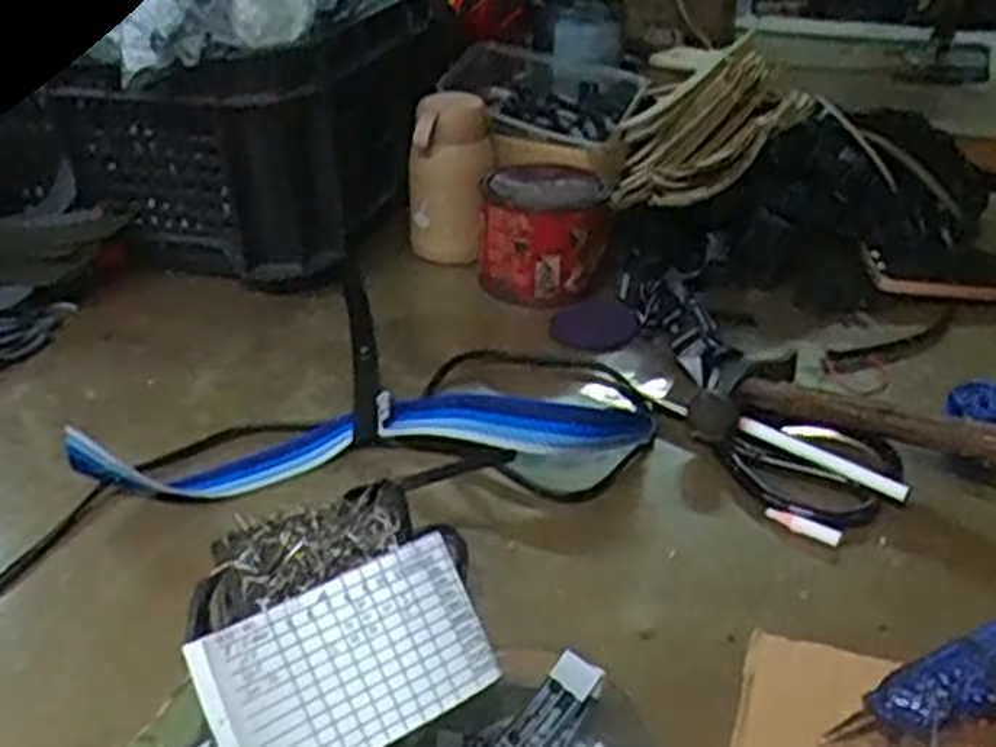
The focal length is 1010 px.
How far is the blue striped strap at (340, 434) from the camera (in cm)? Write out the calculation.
Edge pixels: (73, 468), (651, 416)
Real span ≈ 35.5 cm
Span in the image = √((651 − 73)² + (468 − 416)²) = 580 px
Distance = focal length × real span ÷ span in the image = 1010 × 35.5 ÷ 580 = 61.8 cm
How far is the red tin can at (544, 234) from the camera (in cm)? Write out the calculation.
Edge pixels: (544, 164), (544, 307)
Real span ≈ 11.6 cm
Span in the image = 307 − 164 = 143 px
Distance = focal length × real span ÷ span in the image = 1010 × 11.6 ÷ 143 = 81.9 cm
